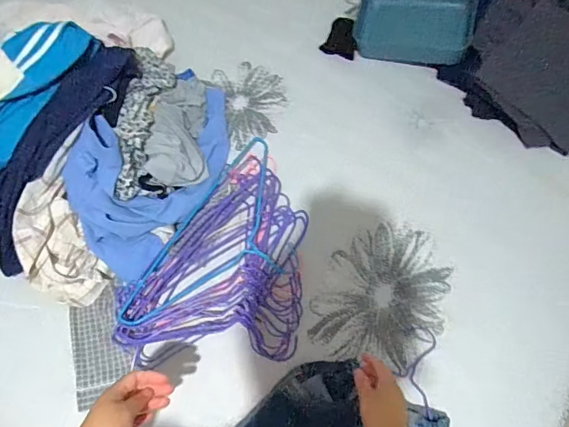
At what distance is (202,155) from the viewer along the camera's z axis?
84.1 cm

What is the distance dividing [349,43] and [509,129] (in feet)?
1.356

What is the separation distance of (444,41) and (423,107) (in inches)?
5.80

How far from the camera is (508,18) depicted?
88.3cm

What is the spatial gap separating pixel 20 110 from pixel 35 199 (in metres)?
0.151

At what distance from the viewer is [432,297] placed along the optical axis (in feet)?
2.620

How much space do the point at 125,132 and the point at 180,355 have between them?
15.90 inches

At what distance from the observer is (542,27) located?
883mm

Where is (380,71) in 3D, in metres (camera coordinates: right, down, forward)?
(0.223, -0.331, 0.969)

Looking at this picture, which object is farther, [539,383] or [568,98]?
[568,98]

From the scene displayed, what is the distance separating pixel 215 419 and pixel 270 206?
1.310 ft

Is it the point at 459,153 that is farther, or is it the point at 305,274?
the point at 459,153

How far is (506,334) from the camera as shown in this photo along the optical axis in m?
0.865

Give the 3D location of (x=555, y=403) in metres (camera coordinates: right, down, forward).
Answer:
(0.480, 0.337, 0.735)

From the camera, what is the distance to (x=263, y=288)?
0.756 meters

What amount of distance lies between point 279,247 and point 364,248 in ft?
0.555

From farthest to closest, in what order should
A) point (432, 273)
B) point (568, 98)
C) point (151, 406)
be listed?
1. point (568, 98)
2. point (432, 273)
3. point (151, 406)

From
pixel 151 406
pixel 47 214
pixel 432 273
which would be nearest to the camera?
pixel 151 406

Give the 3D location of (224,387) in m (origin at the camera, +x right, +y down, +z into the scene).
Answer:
(-0.106, 0.310, 0.740)

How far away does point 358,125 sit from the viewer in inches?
38.10

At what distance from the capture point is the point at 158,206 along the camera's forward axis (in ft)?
2.521

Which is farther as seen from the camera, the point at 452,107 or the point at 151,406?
the point at 452,107

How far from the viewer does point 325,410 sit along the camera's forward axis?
702mm
